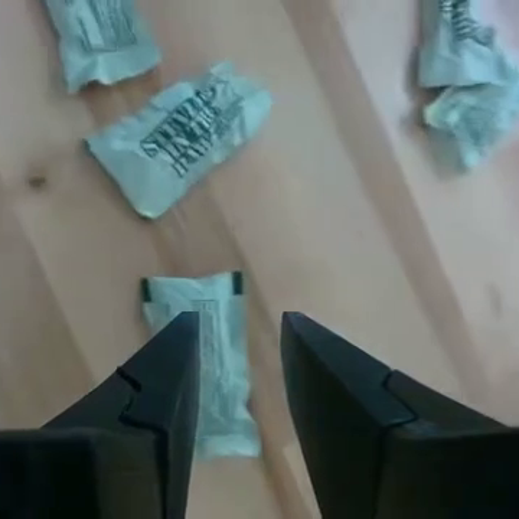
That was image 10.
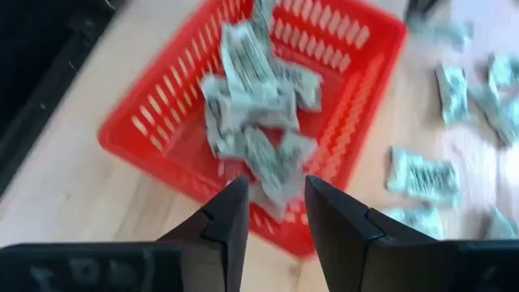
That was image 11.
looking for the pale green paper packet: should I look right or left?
right
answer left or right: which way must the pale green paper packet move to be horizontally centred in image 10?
right
